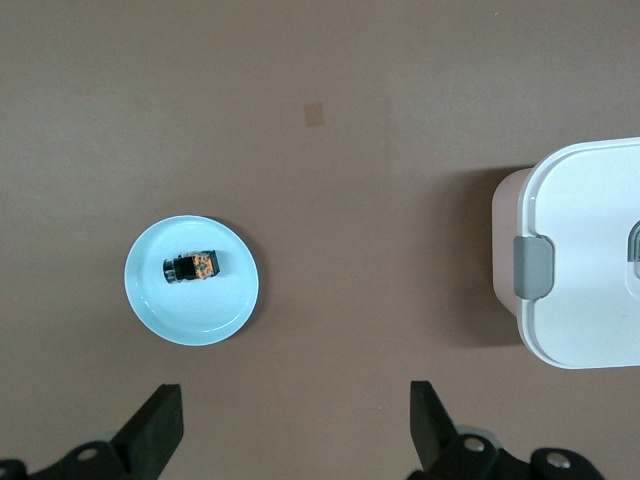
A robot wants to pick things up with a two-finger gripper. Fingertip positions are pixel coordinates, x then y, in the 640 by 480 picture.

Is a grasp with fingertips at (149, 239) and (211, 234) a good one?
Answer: No

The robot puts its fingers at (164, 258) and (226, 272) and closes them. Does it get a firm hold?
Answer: Yes

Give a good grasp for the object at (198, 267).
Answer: [[190, 244], [198, 282]]

